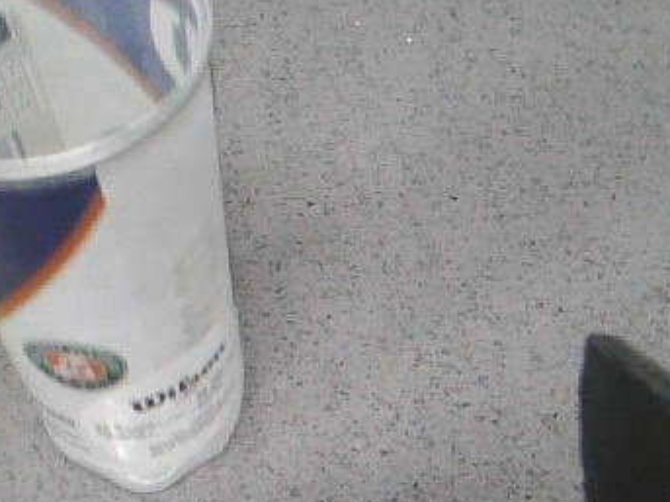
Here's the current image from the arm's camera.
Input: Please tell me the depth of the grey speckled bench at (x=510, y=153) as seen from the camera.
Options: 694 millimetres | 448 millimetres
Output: 448 millimetres
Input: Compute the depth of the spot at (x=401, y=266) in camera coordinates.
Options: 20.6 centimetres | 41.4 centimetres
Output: 41.4 centimetres
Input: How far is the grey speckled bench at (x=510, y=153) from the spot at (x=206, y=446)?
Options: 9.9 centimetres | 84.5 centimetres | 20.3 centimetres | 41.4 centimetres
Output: 20.3 centimetres
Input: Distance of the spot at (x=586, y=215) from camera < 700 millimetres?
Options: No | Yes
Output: Yes
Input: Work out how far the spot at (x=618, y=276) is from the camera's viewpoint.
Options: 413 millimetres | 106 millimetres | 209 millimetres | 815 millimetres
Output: 413 millimetres
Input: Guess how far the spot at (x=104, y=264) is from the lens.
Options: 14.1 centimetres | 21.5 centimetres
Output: 21.5 centimetres
